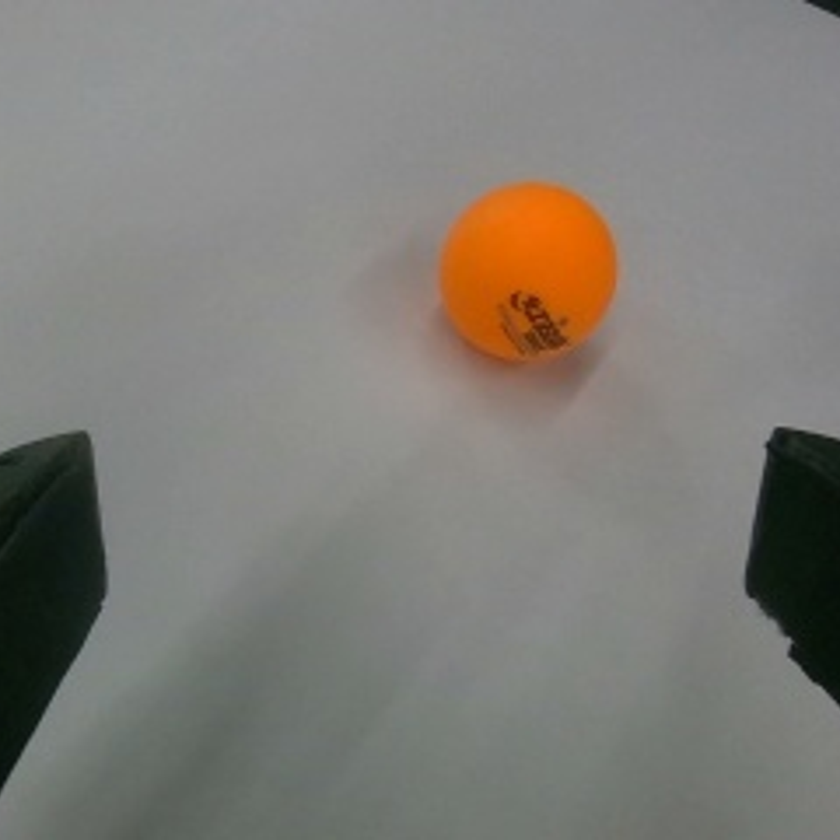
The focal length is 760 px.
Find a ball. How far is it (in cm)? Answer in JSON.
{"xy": [526, 267], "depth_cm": 15.8}
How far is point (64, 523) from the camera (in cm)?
8.1
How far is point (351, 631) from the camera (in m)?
0.142
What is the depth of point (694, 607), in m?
0.156
